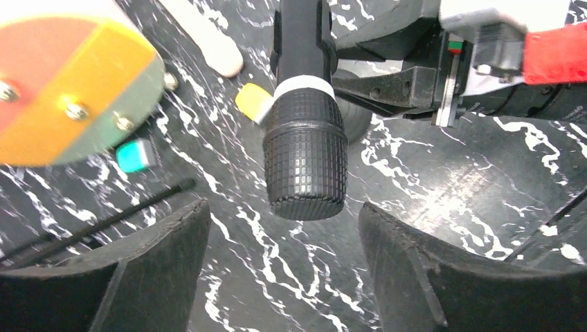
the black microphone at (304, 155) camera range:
13.9 centimeters
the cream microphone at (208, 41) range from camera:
42.1 centimeters
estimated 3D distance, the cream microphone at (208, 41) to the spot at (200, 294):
37.1 centimeters
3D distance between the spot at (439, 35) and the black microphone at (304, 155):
10.4 centimeters
